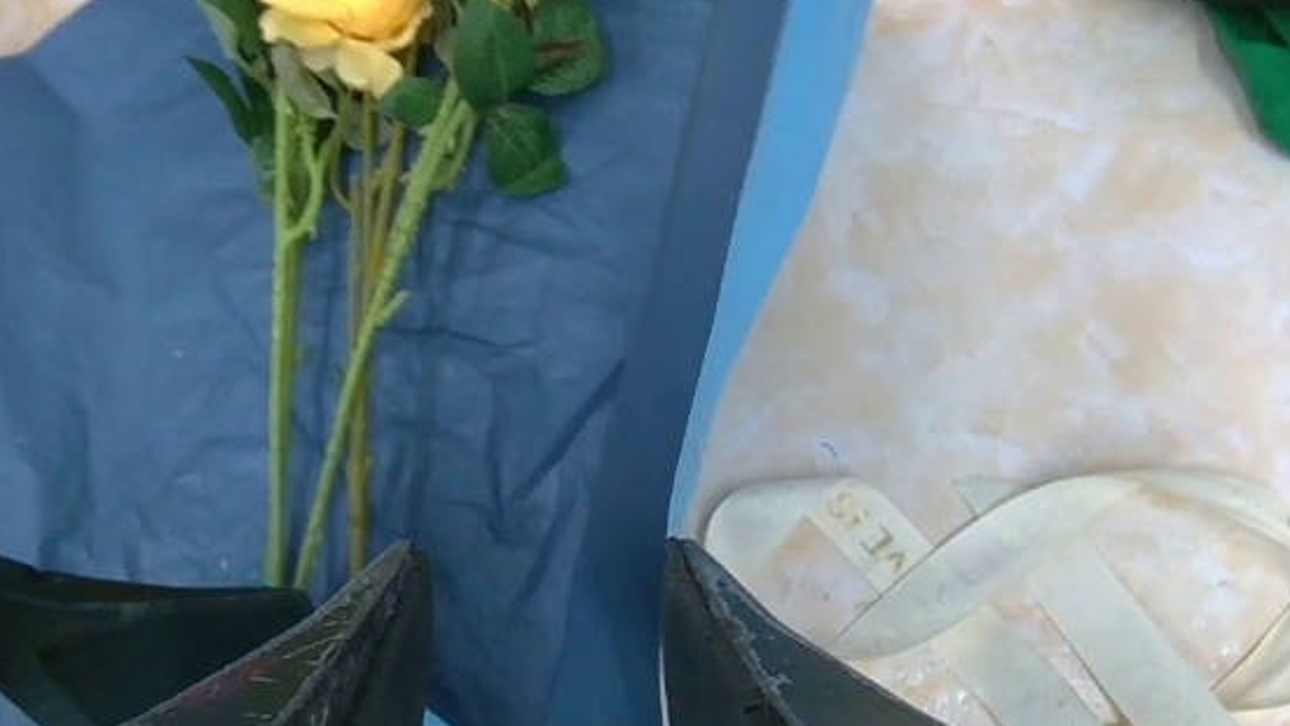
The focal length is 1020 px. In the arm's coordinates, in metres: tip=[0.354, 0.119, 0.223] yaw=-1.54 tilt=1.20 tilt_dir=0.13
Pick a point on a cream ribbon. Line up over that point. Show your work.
Cream ribbon: pixel (939, 579)
Where the gripper would land: (706, 668)
Offset right in the picture ≈ 0.076 m
Offset up in the picture ≈ 0.026 m
Picture right, in the arm's axes = (cos(yaw), sin(yaw)) = (cos(-1.54), sin(-1.54)) = (0.031, -1.000)
Picture up, in the arm's axes = (-sin(yaw), cos(yaw)) = (1.000, 0.031)
Move = offset right * picture right + offset up * picture up = 0.076 * (0.031, -1.000) + 0.026 * (1.000, 0.031) = (0.028, -0.075) m
Target = tip + move = (0.354, 0.119) + (0.028, -0.075) = (0.382, 0.044) m
Distance to move = sqrt(0.028^2 + (-0.075)^2) = 0.080 m
Lined up to begin with (within 0.02 m)? 0.080 >= 0.02, so no
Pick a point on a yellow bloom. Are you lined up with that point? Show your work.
Yellow bloom: pixel (347, 10)
Where the gripper would land: (706, 668)
Offset right in the picture ≈ -0.109 m
Offset up in the picture ≈ 0.221 m
Picture right, in the arm's axes = (cos(yaw), sin(yaw)) = (cos(-1.54), sin(-1.54)) = (0.031, -1.000)
Picture up, in the arm's axes = (-sin(yaw), cos(yaw)) = (1.000, 0.031)
Move = offset right * picture right + offset up * picture up = -0.109 * (0.031, -1.000) + 0.221 * (1.000, 0.031) = (0.218, 0.116) m
Target = tip + move = (0.354, 0.119) + (0.218, 0.116) = (0.572, 0.235) m
Distance to move = sqrt(0.218^2 + 0.116^2) = 0.247 m
Lined up (within 0.02 m)? 0.247 >= 0.02, so no
